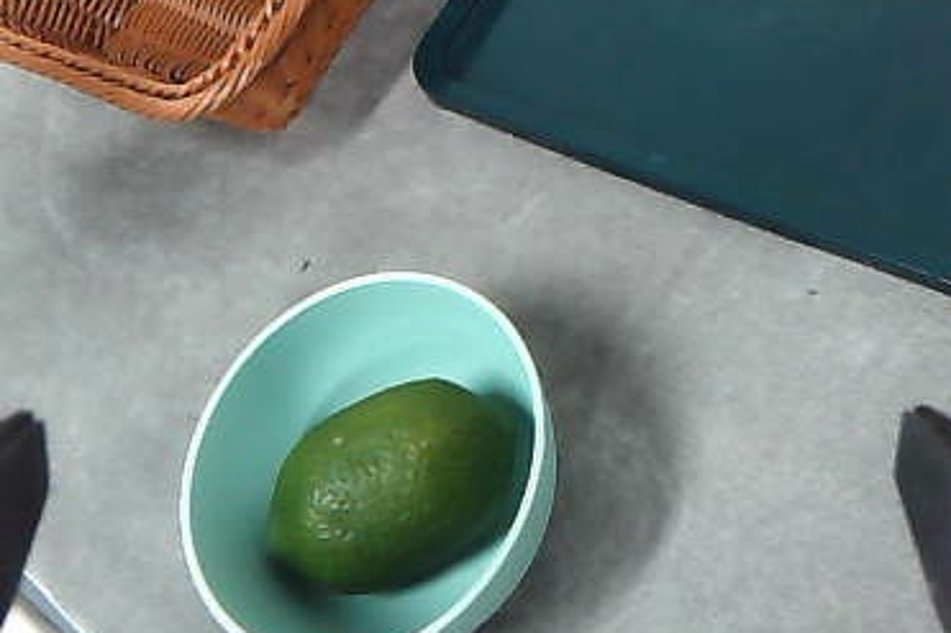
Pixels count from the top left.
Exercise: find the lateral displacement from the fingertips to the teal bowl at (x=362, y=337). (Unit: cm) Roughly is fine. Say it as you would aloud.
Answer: Left by four centimetres.
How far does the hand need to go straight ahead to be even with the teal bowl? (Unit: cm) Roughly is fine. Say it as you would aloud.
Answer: Twenty-four centimetres.
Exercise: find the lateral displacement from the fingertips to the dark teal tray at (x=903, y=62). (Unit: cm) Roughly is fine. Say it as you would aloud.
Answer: Right by fifteen centimetres.
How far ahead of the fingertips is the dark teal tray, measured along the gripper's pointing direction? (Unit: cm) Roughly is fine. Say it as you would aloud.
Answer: Twenty-eight centimetres.
